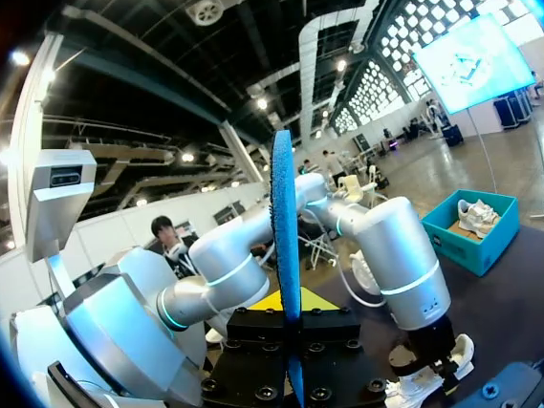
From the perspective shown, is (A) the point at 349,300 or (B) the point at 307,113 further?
(B) the point at 307,113

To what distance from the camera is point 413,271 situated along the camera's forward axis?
0.193 meters

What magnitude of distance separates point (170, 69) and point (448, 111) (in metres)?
4.739

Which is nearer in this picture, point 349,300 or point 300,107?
point 349,300

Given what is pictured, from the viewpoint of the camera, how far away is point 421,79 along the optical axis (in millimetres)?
4631

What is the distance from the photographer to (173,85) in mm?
3608

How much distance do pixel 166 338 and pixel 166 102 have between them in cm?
498.9

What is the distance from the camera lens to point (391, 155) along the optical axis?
6.151m

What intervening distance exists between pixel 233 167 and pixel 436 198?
6563mm

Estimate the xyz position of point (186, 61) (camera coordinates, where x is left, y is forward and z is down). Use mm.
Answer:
(1899, 3215, -3023)

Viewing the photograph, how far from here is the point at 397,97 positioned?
569.2 cm

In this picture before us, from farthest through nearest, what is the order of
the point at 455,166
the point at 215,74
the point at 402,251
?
the point at 215,74 > the point at 455,166 > the point at 402,251

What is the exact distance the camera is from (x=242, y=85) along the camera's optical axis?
5.052 meters

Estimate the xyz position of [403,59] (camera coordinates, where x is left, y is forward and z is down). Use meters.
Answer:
(-4.435, 4.606, -5.303)

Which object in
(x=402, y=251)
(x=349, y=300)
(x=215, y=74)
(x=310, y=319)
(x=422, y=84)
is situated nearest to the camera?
(x=310, y=319)

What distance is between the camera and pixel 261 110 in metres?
6.445

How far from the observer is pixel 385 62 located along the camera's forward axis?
5215mm

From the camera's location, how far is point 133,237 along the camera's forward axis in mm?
2642

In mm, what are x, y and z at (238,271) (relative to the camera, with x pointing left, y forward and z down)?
(70, 388, 136)

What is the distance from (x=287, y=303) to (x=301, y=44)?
17.553 ft

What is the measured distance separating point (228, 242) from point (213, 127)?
643.2cm

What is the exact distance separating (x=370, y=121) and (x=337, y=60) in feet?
8.606

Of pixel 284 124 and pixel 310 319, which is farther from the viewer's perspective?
pixel 284 124
